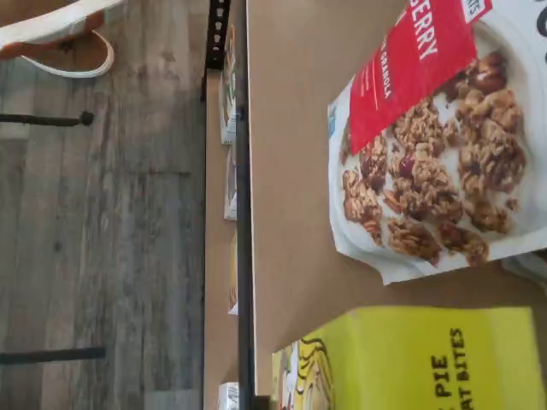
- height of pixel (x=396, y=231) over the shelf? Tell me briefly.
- Its height is 5.4 cm.
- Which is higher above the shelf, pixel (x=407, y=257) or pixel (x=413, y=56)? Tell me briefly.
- It's pixel (x=413, y=56).
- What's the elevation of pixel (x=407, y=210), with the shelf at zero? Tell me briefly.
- Its height is 7.1 cm.
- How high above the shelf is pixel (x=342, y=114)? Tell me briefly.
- It's 3.5 cm up.
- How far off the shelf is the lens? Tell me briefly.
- The camera is at 27.5 cm.
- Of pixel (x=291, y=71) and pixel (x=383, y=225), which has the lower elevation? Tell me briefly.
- It's pixel (x=291, y=71).
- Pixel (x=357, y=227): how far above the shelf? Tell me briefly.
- Its height is 3.1 cm.
